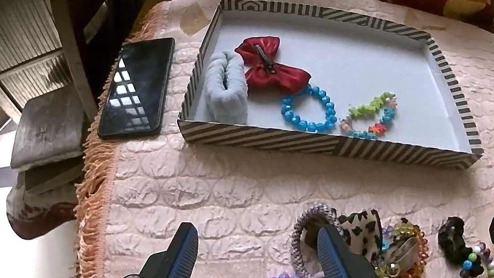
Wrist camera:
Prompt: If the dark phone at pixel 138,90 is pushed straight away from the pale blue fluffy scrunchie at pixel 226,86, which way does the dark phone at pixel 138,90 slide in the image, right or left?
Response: left

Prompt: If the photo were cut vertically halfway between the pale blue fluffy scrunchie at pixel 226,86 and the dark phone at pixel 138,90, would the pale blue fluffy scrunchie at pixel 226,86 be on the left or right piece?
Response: right

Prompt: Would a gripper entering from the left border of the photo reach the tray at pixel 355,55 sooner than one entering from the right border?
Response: no

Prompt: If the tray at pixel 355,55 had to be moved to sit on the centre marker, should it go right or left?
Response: left

